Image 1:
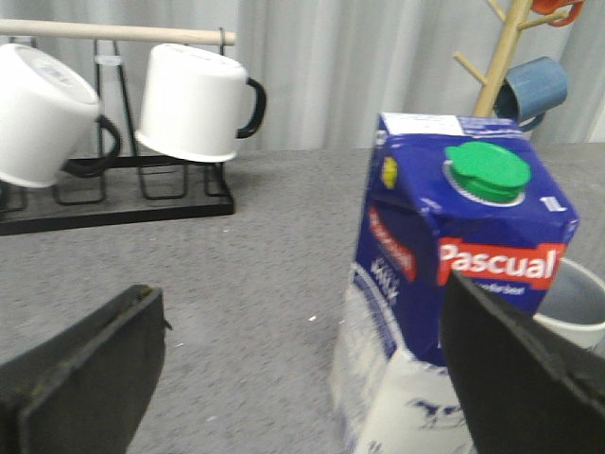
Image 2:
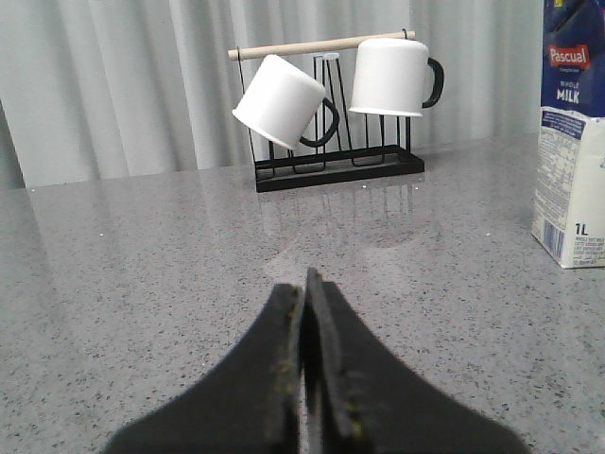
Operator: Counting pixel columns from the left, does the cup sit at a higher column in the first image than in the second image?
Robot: no
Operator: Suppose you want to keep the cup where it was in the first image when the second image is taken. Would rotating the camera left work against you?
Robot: yes
